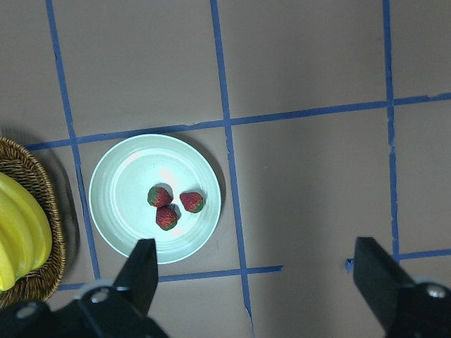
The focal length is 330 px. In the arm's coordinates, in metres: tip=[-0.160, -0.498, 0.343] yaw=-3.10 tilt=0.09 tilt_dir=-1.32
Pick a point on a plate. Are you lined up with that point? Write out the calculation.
Plate: pixel (144, 161)
Where the gripper would land: (248, 166)
Offset right in the picture ≈ -0.156 m
Offset up in the picture ≈ 0.010 m
Picture right, in the arm's axes = (cos(yaw), sin(yaw)) = (cos(-3.10), sin(-3.10)) = (-0.999, -0.042)
Picture up, in the arm's axes = (-sin(yaw), cos(yaw)) = (0.042, -0.999)
Move = offset right · picture right + offset up · picture up = -0.156 · (-0.999, -0.042) + 0.010 · (0.042, -0.999) = (0.156, -0.003) m
New position = tip + move = (-0.160, -0.498) + (0.156, -0.003) = (-0.004, -0.501) m
Distance to move = √(0.156² + (-0.003)²) = 0.156 m
Lined up (within 0.02 m)? 0.156 ≥ 0.02, so no
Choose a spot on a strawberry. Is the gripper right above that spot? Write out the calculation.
Strawberry: pixel (193, 202)
Where the gripper would land: (248, 166)
Offset right in the picture ≈ -0.081 m
Offset up in the picture ≈ -0.048 m
Picture right, in the arm's axes = (cos(yaw), sin(yaw)) = (cos(-3.10), sin(-3.10)) = (-0.999, -0.042)
Picture up, in the arm's axes = (-sin(yaw), cos(yaw)) = (0.042, -0.999)
Move = offset right · picture right + offset up · picture up = -0.081 · (-0.999, -0.042) + (-0.048) · (0.042, -0.999) = (0.079, 0.051) m
New position = tip + move = (-0.160, -0.498) + (0.079, 0.051) = (-0.081, -0.447) m
Distance to move = √(0.079² + 0.051²) = 0.094 m
Lined up (within 0.02 m)? 0.094 ≥ 0.02, so no
